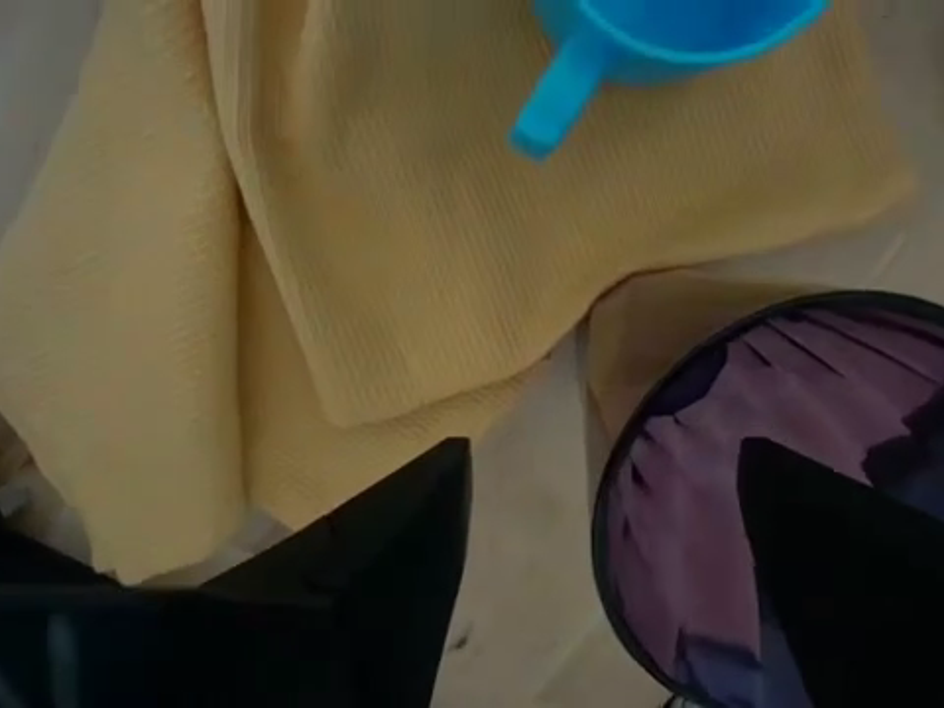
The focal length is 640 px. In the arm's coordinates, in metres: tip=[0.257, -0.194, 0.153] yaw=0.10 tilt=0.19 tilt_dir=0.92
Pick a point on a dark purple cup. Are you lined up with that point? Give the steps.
Dark purple cup: at (817, 394)
Going straight down, the gripper lands at: (533, 329)
Offset right in the picture ≈ 0.048 m
Offset up in the picture ≈ 0.006 m, after correcting for the viewing angle (in raw pixels, the point is below the landing spot)
Picture right, in the arm's axes = (cos(yaw), sin(yaw)) = (cos(0.10), sin(0.10)) = (0.995, 0.100)
Picture up, in the arm's axes = (-sin(yaw), cos(yaw)) = (-0.100, 0.995)
Move = offset right · picture right + offset up · picture up = 0.048 · (0.995, 0.100) + 0.006 · (-0.100, 0.995) = (0.047, 0.011) m
Goal = tip + move = (0.257, -0.194) + (0.047, 0.011) = (0.304, -0.183) m
Distance to move = √(0.047² + 0.011²) = 0.048 m
Lined up (within 0.02 m)? 0.048 ≥ 0.02, so no
